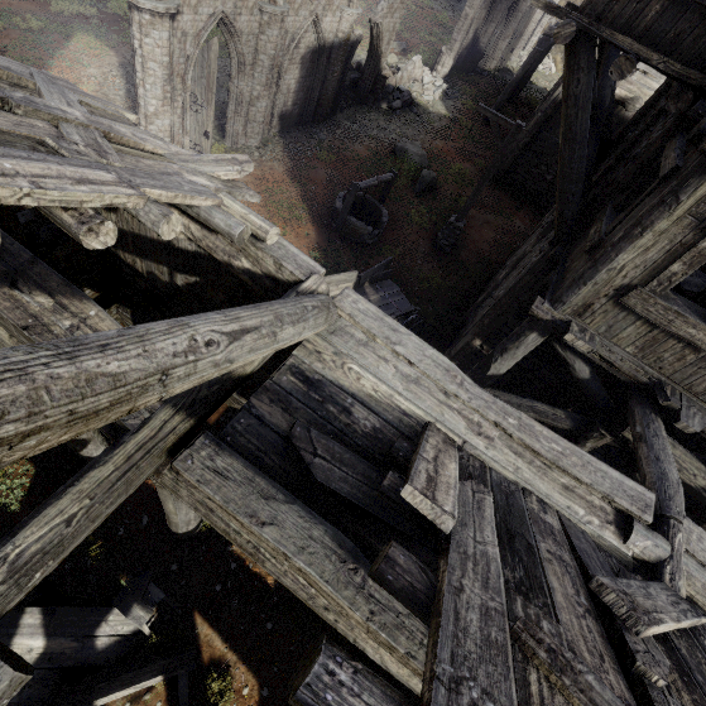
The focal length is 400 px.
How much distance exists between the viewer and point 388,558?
2.22m

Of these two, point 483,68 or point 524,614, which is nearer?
point 524,614

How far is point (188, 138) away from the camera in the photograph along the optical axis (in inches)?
510

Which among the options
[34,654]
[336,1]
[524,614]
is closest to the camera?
[524,614]

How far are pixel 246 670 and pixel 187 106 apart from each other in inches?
563

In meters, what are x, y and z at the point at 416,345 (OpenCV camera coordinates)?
(0.77, -0.10, 4.95)

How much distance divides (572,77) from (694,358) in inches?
186

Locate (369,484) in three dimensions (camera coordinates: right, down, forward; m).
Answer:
(0.15, 1.20, 3.74)

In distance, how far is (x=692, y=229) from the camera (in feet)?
16.3

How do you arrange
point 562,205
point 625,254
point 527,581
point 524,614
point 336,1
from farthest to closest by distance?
point 336,1 > point 562,205 > point 625,254 > point 527,581 > point 524,614

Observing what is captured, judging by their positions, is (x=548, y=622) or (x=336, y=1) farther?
(x=336, y=1)

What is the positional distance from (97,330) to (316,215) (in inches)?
451

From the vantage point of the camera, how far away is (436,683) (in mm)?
1575

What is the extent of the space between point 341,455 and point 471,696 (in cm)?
223

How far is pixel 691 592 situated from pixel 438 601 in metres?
4.02

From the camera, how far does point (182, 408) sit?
3.61m

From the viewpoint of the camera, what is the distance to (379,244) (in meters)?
14.5

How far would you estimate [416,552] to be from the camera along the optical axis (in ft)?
12.1

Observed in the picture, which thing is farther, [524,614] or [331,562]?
[331,562]

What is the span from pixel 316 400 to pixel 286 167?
13498mm

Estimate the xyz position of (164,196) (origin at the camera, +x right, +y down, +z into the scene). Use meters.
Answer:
(-1.66, -1.39, 3.51)

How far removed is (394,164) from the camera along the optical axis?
17.2m

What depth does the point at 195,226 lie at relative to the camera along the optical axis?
5.37 meters
